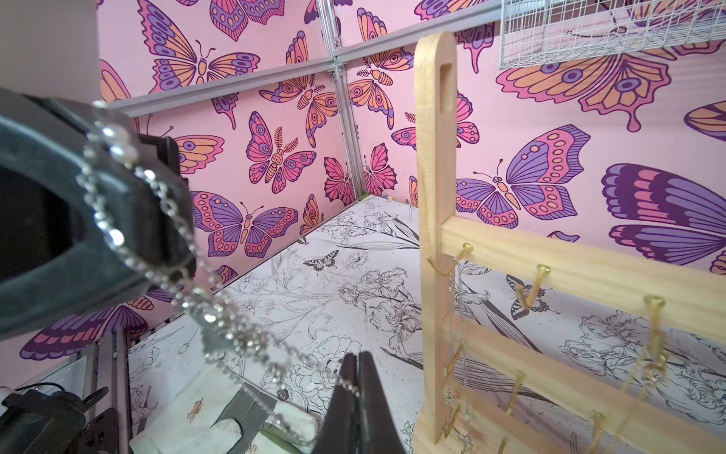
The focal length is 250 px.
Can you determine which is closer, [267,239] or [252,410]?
[252,410]

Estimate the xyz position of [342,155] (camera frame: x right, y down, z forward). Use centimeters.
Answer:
(-4.7, -21.2, 86.3)

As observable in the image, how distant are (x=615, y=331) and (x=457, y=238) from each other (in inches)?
14.74

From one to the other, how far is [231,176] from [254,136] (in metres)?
0.113

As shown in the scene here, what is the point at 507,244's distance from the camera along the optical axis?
0.149 metres

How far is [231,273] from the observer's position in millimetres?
701

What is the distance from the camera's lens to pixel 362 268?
0.569m

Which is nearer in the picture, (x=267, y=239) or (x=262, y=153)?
(x=262, y=153)

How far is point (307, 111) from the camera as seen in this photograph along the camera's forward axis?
0.739m

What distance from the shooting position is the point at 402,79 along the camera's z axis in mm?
639

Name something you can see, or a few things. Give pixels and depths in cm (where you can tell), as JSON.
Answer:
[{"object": "necklace", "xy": [220, 314]}, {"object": "light-wood stand", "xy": [435, 197], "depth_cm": 15.6}]

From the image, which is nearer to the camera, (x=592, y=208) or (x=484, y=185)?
(x=592, y=208)

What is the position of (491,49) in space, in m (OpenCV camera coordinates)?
(0.254, -0.302, 0.477)

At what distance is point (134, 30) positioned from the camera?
474 mm

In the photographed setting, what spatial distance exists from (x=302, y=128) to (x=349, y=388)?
0.748 meters

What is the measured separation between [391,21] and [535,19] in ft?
1.007

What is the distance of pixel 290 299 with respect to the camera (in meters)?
0.536

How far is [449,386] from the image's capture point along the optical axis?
0.802 feet
